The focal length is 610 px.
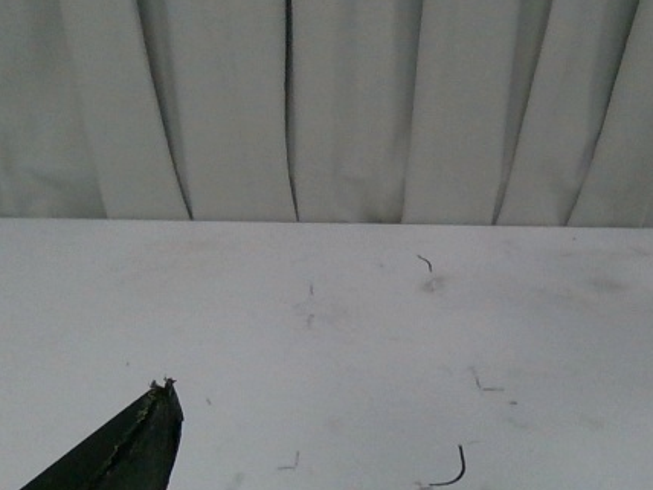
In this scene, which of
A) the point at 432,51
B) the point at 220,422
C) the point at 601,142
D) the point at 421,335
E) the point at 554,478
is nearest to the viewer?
the point at 554,478

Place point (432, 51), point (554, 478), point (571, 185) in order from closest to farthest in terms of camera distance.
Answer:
1. point (554, 478)
2. point (432, 51)
3. point (571, 185)

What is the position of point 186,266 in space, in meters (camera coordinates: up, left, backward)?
(-0.022, 0.141, -0.628)

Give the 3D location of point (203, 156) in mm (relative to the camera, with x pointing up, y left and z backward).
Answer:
(93, 129, -658)

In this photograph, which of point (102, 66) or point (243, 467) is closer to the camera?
point (243, 467)

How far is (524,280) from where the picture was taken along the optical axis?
0.598m

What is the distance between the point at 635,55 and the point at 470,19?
0.159m

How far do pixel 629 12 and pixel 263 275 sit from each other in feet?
1.398

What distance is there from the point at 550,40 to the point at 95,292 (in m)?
0.486

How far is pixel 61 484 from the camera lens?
0.075 metres

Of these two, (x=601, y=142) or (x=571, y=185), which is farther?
(x=571, y=185)

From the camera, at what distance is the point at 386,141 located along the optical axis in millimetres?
642

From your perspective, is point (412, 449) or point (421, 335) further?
point (421, 335)

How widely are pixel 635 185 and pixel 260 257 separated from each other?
412 millimetres

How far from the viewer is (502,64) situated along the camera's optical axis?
57.2 centimetres

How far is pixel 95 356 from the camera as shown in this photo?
51.0cm

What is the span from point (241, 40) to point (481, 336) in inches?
13.76

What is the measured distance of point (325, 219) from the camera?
70.5 centimetres

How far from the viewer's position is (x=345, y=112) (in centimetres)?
62.2

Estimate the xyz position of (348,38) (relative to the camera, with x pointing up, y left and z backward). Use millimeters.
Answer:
(193, -21, -577)

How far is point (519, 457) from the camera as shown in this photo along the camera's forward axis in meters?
0.405

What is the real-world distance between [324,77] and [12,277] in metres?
0.364

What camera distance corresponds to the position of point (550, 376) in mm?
477
